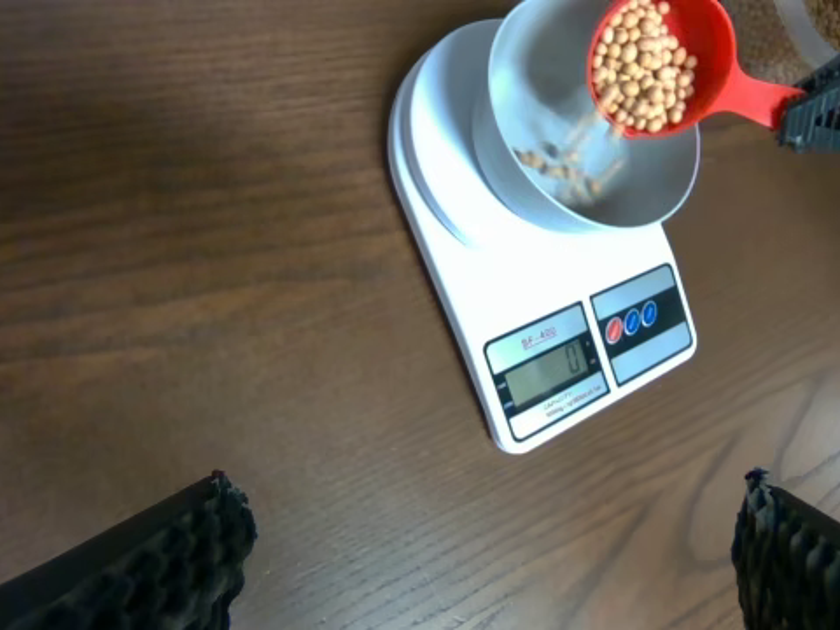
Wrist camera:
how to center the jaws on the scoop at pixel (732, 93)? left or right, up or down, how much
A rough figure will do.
I'd say 106 millimetres to the right and 50 millimetres up.
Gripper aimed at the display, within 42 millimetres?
no
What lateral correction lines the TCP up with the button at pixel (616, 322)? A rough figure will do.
About 69 millimetres to the right, I think.
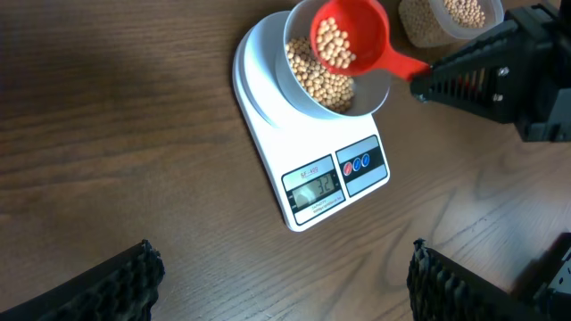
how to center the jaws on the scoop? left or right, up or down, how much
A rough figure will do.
I'd say 59 millimetres to the right and 76 millimetres up.
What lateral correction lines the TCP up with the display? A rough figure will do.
About 35 millimetres to the right, I think.
